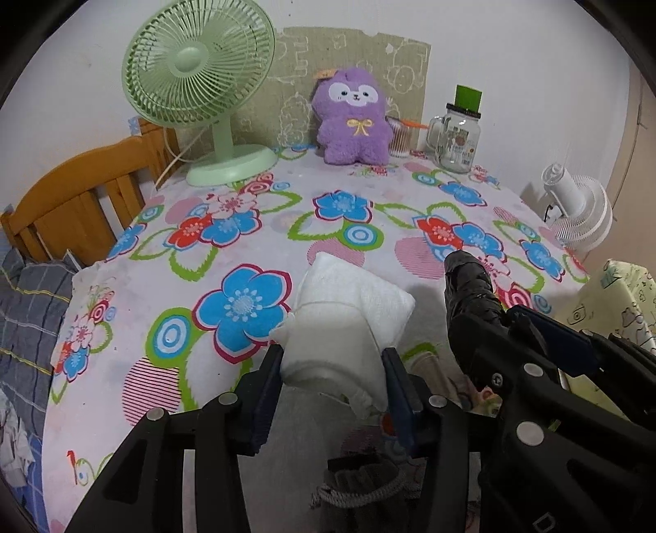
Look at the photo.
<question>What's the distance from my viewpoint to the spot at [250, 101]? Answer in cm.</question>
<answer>39.9</answer>
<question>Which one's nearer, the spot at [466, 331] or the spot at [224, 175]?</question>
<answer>spot at [466, 331]</answer>
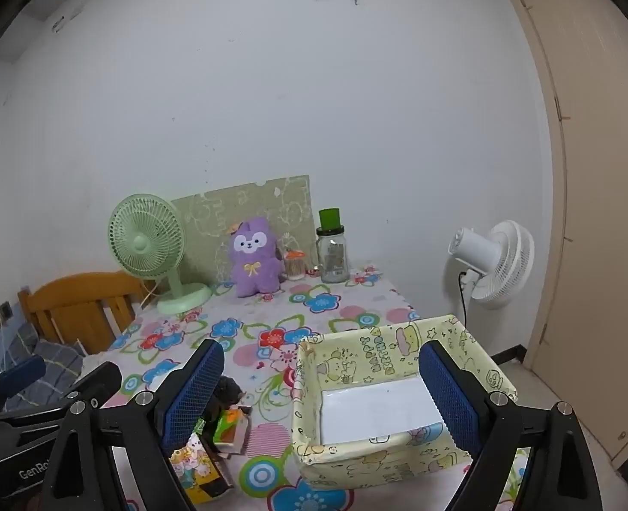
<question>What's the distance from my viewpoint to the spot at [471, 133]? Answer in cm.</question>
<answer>72.4</answer>
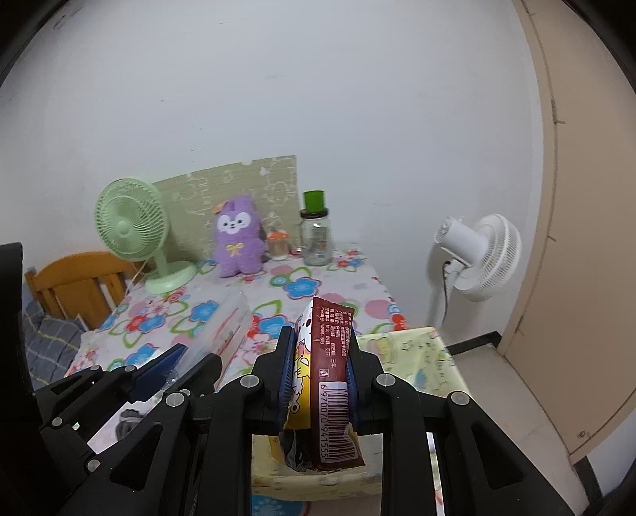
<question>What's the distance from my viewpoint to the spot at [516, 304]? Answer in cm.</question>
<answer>93.9</answer>
